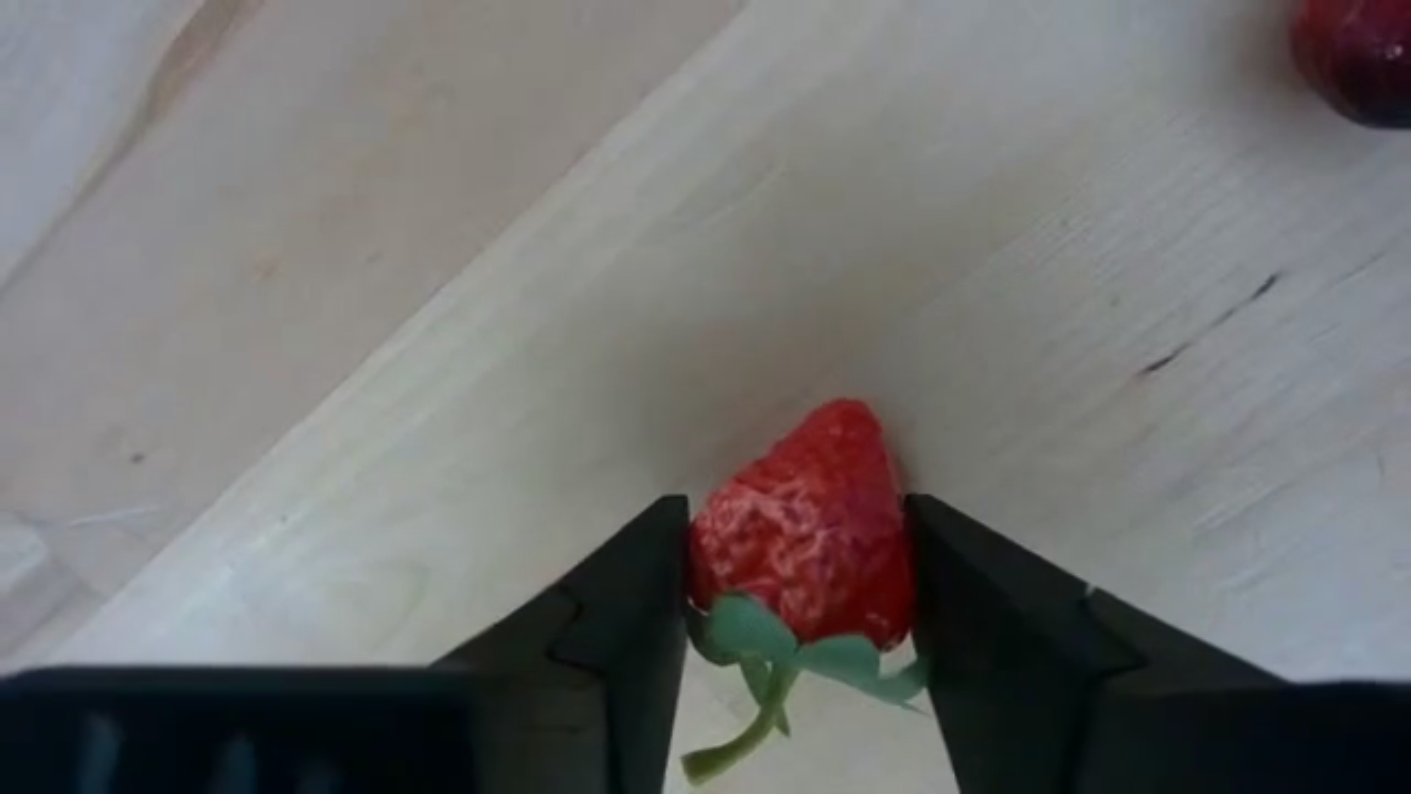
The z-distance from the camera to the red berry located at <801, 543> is 95 millimetres.
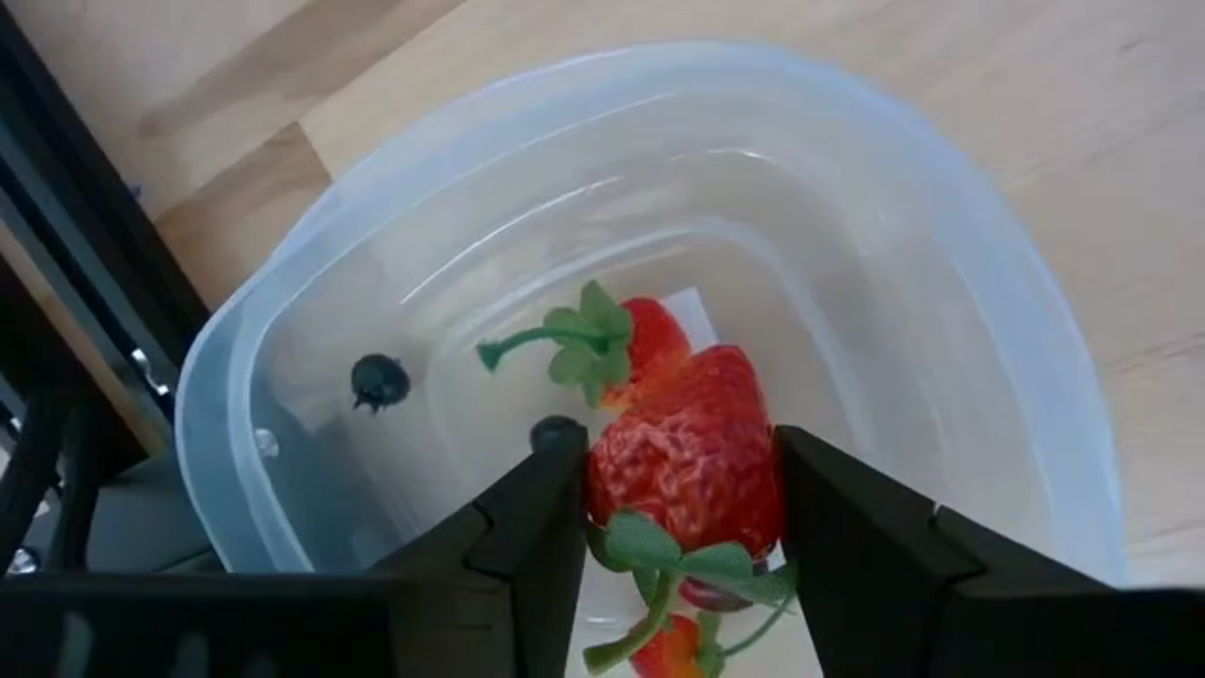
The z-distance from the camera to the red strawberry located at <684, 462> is 88 millimetres.
